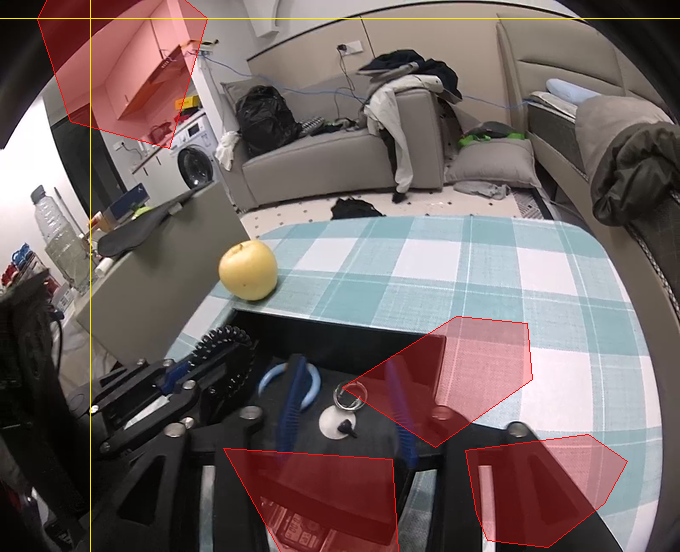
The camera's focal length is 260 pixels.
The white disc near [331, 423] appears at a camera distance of 18.6 cm.
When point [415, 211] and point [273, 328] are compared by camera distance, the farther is point [415, 211].
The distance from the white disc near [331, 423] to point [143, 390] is 13.8 cm.
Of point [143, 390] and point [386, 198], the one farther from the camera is point [386, 198].
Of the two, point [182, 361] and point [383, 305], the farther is point [383, 305].
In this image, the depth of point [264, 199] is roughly 152.3 cm.
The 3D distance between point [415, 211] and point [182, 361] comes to 110.1 cm.
